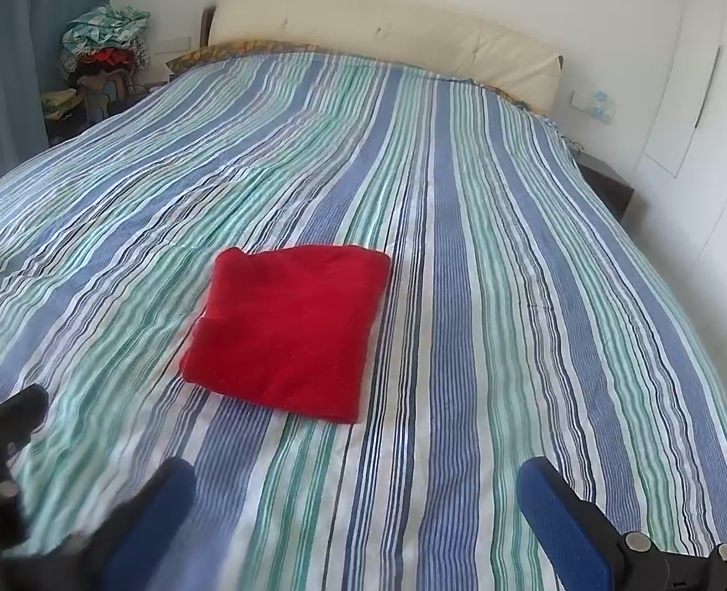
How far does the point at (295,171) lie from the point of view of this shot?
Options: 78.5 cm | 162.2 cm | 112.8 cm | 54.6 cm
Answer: 78.5 cm
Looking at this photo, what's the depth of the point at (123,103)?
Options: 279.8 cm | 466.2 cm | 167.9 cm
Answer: 167.9 cm
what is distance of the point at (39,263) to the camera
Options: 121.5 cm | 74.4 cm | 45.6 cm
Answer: 45.6 cm
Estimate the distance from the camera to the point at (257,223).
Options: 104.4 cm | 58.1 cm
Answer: 58.1 cm
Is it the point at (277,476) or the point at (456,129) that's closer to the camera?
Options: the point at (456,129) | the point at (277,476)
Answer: the point at (277,476)
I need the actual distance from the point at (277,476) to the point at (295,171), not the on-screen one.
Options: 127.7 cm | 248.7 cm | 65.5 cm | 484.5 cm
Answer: 65.5 cm
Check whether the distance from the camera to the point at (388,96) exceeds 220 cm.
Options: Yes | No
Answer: No
